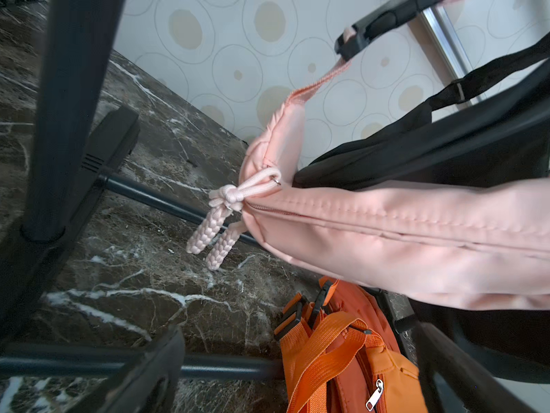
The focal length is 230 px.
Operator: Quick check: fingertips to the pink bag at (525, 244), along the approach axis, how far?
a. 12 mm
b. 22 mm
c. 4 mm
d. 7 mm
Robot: b
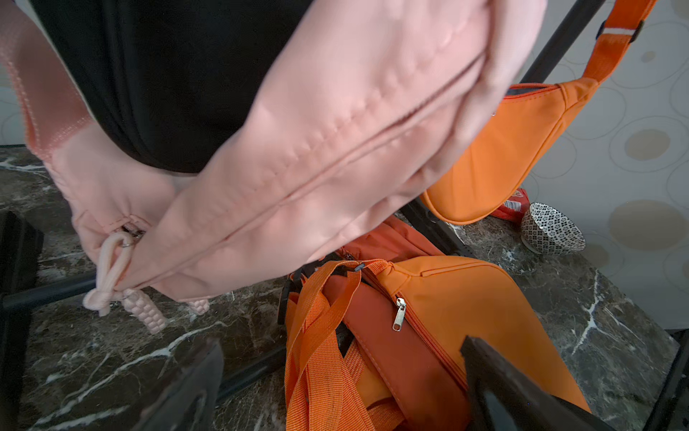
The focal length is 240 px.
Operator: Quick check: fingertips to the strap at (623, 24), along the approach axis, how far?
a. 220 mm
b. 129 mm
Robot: a
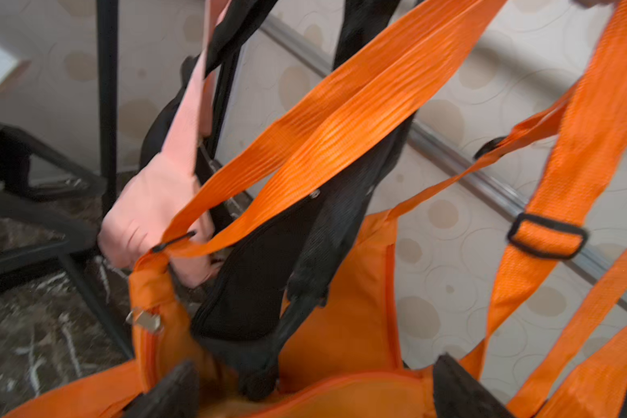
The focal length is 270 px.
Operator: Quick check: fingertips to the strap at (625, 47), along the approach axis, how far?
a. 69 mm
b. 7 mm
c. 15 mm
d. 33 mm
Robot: a
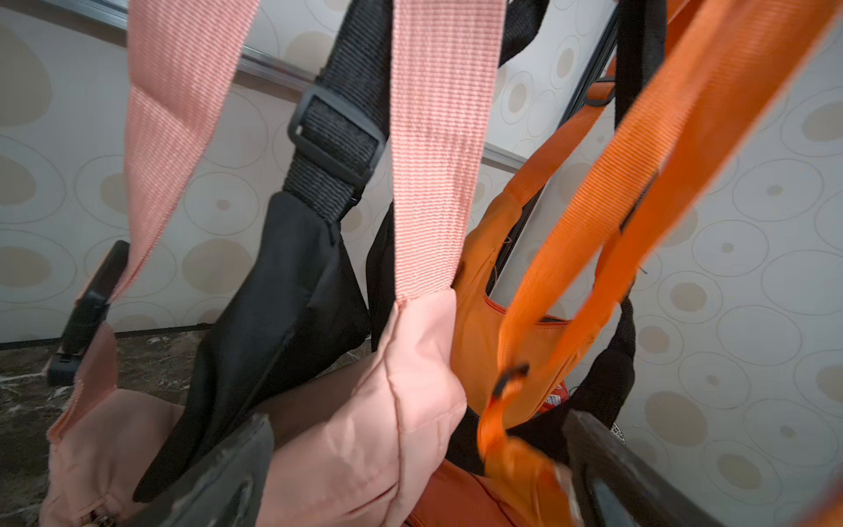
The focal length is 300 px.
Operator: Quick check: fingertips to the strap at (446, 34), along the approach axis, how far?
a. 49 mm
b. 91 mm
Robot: a
